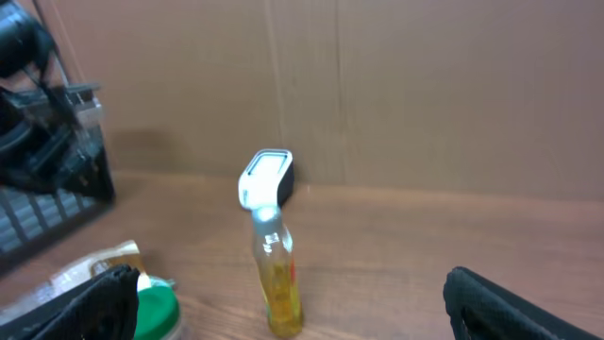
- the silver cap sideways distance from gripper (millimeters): 34 left
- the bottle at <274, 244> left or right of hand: left
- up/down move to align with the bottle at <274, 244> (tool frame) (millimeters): 135 down
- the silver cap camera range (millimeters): 316
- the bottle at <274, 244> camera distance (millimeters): 323
